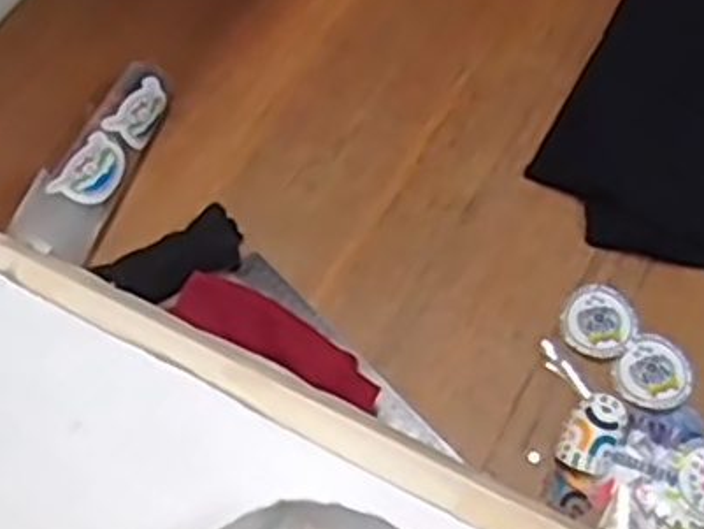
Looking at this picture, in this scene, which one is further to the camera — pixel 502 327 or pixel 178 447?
pixel 502 327

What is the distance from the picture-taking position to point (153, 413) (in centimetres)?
62.5

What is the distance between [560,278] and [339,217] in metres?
0.19

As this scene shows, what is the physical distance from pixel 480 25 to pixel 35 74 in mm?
425

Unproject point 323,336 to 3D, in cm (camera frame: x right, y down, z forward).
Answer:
(-2.1, 5.6, 83.1)

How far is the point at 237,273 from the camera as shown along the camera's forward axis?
857mm

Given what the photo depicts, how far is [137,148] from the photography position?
2.953 ft

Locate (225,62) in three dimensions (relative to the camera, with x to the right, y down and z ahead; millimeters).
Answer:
(-117, -187, 977)

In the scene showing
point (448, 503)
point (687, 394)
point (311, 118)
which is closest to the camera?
point (448, 503)

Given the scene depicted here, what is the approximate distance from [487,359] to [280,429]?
252 mm

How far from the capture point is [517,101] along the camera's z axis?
93.6 centimetres

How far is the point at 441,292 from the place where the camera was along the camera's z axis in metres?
0.84

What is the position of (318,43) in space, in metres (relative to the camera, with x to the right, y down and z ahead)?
(-0.031, -0.209, 0.984)

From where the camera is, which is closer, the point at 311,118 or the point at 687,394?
the point at 687,394

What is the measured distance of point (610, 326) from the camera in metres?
0.81

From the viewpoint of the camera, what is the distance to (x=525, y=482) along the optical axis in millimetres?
768

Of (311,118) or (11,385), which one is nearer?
(11,385)

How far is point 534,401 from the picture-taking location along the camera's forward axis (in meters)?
0.80

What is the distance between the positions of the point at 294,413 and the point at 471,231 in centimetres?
30.1

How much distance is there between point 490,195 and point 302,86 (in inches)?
8.20

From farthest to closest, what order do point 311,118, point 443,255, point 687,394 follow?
point 311,118, point 443,255, point 687,394

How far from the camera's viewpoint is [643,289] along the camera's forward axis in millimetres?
833

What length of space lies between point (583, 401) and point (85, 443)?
357mm
